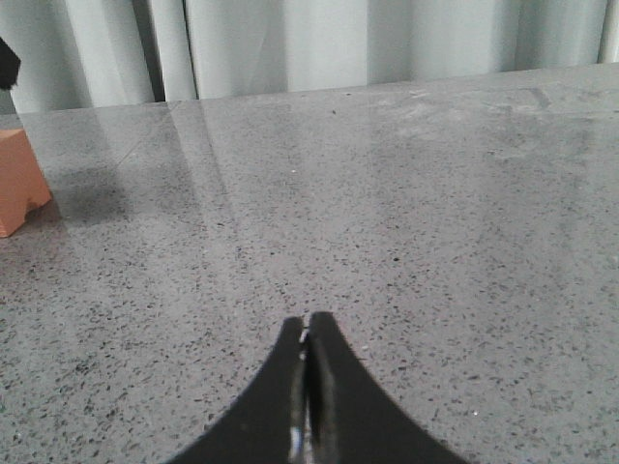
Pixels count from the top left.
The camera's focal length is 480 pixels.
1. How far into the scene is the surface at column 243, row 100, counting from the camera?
The camera is 0.628 metres from the surface at column 243, row 100.
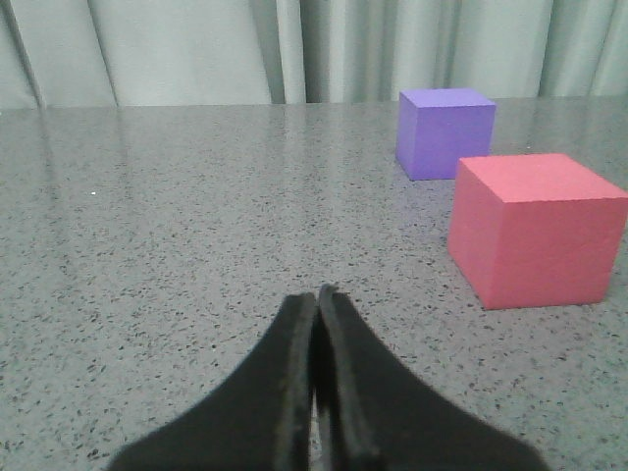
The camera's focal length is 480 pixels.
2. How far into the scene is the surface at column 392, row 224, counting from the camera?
The camera is 0.323 metres from the surface at column 392, row 224.
